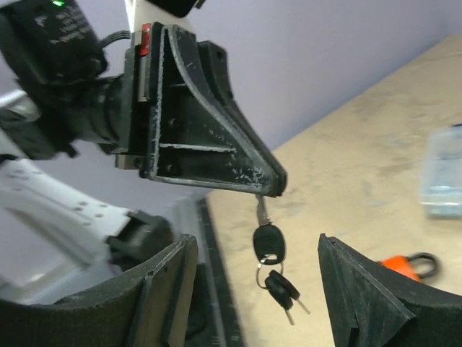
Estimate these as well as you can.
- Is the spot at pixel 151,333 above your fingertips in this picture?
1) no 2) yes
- 1)
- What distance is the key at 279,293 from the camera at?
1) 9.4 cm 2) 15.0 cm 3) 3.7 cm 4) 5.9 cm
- 2)
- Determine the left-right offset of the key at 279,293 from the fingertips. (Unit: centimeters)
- Right: 1.0 cm.
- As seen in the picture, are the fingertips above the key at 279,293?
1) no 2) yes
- 2)
